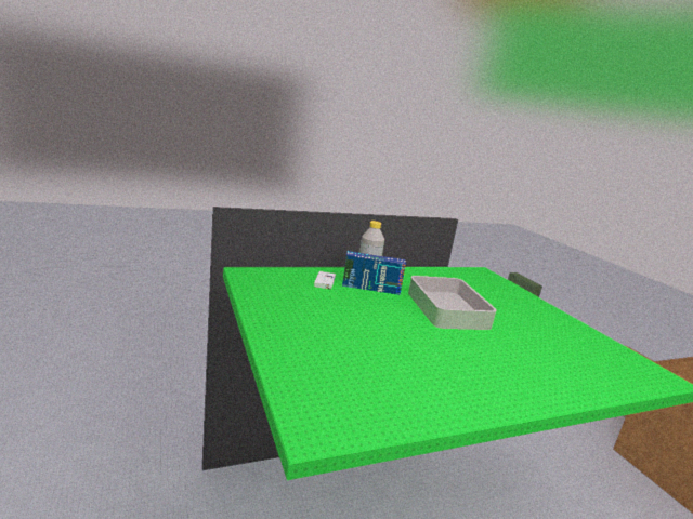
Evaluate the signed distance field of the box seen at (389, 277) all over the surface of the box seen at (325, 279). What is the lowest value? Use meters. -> 0.024
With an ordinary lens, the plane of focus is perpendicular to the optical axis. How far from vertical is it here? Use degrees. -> 18
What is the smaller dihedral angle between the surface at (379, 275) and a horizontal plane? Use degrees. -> 90
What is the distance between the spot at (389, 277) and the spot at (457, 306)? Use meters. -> 0.188
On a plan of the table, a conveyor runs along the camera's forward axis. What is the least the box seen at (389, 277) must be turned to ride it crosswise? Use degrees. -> 4
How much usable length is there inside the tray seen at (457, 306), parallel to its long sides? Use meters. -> 0.197
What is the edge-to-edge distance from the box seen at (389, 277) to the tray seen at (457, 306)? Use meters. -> 0.022
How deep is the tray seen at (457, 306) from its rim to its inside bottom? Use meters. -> 0.042
